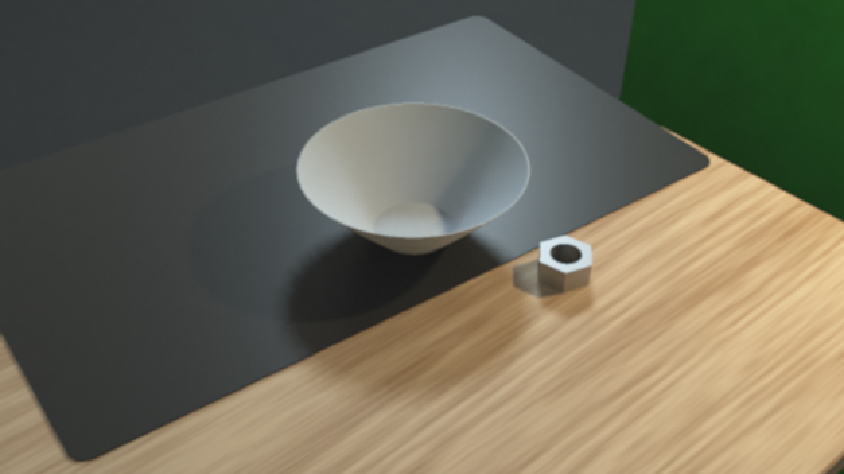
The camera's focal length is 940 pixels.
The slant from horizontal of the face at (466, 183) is 47 degrees.
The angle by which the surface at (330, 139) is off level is 50 degrees.
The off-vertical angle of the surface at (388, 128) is 41 degrees.
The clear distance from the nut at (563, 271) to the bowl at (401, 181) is 41 mm.
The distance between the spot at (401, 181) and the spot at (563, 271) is 168 mm.
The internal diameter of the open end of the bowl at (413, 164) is 175 mm.
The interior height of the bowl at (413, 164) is 61 mm.
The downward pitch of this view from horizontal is 39 degrees.
